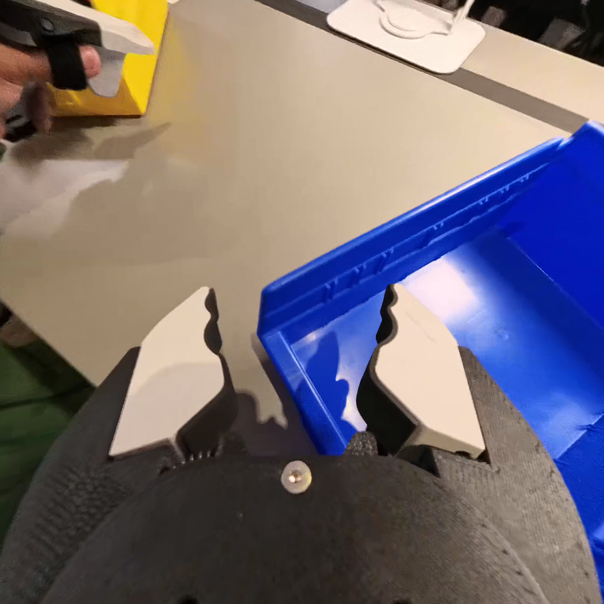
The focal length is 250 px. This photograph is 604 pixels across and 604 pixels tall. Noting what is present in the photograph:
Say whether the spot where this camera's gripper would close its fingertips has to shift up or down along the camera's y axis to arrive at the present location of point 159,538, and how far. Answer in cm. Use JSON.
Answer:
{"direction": "down", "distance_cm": 4.8}

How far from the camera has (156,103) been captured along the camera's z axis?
0.34m

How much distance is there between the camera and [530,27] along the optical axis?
52.59 inches

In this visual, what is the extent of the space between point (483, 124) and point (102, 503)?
492 millimetres

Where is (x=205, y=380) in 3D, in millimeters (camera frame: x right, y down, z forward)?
(-28, 23, 75)

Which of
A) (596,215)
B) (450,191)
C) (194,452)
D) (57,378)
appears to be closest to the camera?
(194,452)

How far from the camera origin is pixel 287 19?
0.42 metres

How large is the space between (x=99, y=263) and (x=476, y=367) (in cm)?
31.1

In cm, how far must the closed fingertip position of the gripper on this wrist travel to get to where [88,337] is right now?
20.7

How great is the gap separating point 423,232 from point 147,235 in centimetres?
26.2

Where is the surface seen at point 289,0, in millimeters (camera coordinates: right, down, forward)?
(-22, -521, 439)

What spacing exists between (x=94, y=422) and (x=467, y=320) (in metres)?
0.27

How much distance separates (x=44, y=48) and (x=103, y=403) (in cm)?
29.6

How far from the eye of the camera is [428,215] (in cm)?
16.8

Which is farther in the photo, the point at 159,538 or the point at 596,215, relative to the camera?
the point at 596,215

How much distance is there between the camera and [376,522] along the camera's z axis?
0.144 ft

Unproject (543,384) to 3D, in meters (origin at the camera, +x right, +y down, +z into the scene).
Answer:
(0.207, 0.071, 0.217)

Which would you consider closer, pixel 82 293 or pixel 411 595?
pixel 411 595

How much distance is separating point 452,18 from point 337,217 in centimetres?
45.9

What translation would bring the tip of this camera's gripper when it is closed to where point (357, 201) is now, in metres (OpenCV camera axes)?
(0.064, -0.106, 0.144)

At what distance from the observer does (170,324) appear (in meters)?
0.10

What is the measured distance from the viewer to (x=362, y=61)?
0.38 meters

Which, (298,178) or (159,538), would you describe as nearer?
(159,538)

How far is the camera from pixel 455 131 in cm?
33.4

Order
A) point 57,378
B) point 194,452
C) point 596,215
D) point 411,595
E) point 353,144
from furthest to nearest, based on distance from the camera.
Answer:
point 353,144, point 57,378, point 596,215, point 194,452, point 411,595

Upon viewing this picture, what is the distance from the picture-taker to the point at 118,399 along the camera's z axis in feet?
0.23

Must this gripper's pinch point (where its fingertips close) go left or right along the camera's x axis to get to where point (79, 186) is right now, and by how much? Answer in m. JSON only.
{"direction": "left", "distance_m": 0.247}
